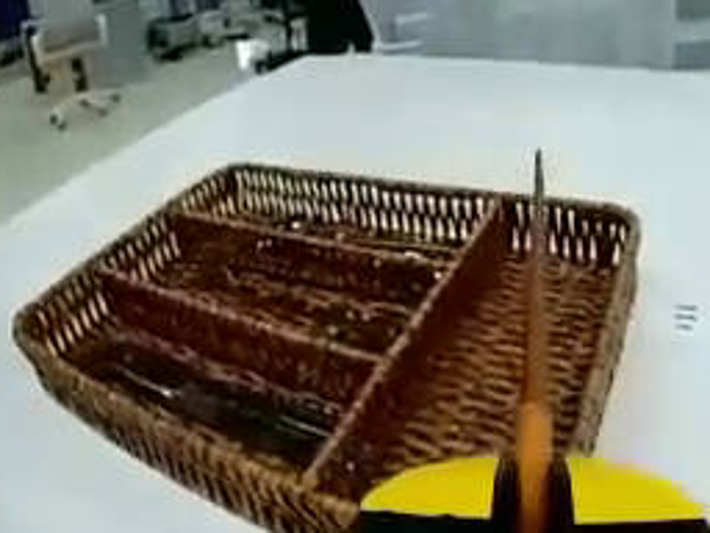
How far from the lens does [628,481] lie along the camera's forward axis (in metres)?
0.096

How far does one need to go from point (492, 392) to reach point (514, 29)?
830mm

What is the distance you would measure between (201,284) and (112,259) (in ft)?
0.236

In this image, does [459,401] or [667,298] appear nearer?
[459,401]

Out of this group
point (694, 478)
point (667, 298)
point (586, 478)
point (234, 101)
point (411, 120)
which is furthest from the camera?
point (234, 101)

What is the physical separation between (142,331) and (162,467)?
128mm

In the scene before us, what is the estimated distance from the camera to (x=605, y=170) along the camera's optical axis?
519 millimetres

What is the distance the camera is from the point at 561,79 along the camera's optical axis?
0.781 metres

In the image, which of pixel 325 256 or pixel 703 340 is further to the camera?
pixel 325 256

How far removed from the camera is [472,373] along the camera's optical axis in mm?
315

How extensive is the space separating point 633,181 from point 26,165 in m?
3.656

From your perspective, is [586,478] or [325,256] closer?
[586,478]

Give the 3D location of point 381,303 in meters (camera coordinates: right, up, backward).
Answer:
(0.017, -0.024, -0.379)

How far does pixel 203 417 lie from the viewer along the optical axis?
1.068 feet

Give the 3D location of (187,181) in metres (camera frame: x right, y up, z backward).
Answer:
(-0.188, 0.086, -0.624)

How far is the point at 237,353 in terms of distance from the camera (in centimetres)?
34.5

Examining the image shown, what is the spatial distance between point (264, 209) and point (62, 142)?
3579 millimetres

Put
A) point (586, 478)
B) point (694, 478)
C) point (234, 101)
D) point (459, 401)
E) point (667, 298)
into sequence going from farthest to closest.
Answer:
point (234, 101)
point (667, 298)
point (459, 401)
point (694, 478)
point (586, 478)

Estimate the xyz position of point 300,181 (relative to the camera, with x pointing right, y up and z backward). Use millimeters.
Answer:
(-45, 67, -476)

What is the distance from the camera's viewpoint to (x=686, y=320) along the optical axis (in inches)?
12.80

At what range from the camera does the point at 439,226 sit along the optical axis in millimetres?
424

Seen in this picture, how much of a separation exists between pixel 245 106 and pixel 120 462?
623 mm

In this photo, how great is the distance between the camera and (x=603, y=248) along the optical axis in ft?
1.196
